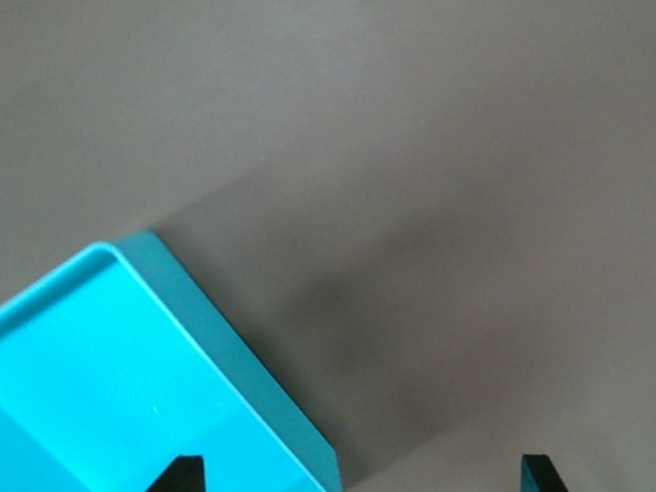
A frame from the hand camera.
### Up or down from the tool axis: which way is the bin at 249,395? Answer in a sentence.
Go down.

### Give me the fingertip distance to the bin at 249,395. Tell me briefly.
31.0 centimeters in a straight line.

